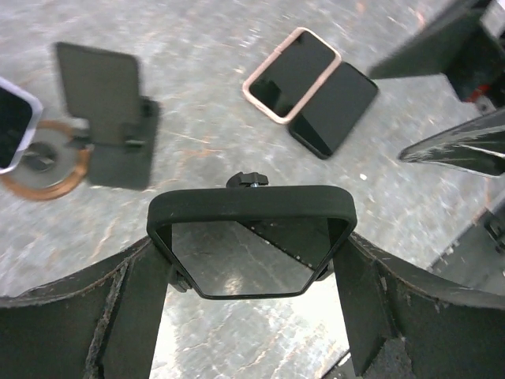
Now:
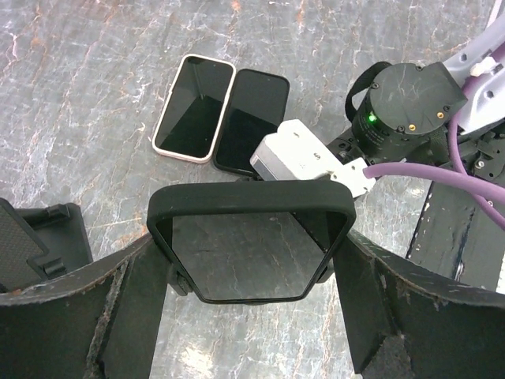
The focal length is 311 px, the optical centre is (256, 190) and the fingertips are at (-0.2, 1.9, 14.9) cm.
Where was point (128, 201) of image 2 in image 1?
[203, 124]
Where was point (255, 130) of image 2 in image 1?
[333, 116]
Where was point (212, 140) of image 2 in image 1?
[294, 107]
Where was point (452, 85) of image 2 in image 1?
out of view
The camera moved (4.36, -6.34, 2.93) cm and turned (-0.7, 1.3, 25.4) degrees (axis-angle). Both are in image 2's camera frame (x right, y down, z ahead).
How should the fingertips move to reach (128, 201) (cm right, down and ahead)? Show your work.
Same point in image 1: (203, 124)
Lens distortion: small
Without the rotation = (203, 124) rotated by (0.7, -1.3, -25.4) degrees = (172, 151)
Parallax in y = 151 - 201 = -50 px
Pixels from centre = 151 - 190 = -39 px
Depth = (focal length * move down - pixels from centre * move ahead) / parallax = (311 * (-6.34) - (-39) * 2.93) / (-50) = (-1971.74 - (-114.27)) / (-50) = -1857.47 / (-50) = 37.1 cm
Right of the camera: about -15.5 cm
Down from the camera: about 1.3 cm
Offset = (right, down, depth) - fingertips = (-15.5, 1.3, 37.1) - (-0.2, 1.9, 14.9) = (-15.3, -0.6, 22.2) cm
Would closing now pinch that exact spot? no
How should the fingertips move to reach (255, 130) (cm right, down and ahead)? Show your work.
Same point in image 1: (333, 116)
Lens distortion: small
Without the rotation = (333, 116) rotated by (0.7, -1.3, -25.4) degrees = (286, 88)
Parallax in y = 88 - 130 = -42 px
Pixels from centre = 88 - 190 = -102 px
Depth = (focal length * move down - pixels from centre * move ahead) / parallax = (311 * (-6.34) - (-102) * 2.93) / (-42) = (-1971.74 - (-298.86)) / (-42) = -1672.88 / (-42) = 39.8 cm
Right of the camera = (x - centre x) * depth / focal length = (255 - 256) * 39.8 / 311 = -0.1 cm
Down from the camera = (y - centre y) * depth / focal length = (130 - 190) * 39.8 / 311 = -7.7 cm
Offset = (right, down, depth) - fingertips = (-0.1, -7.7, 39.8) - (-0.2, 1.9, 14.9) = (0.1, -9.6, 24.9) cm
Would closing now pinch that exact spot? no
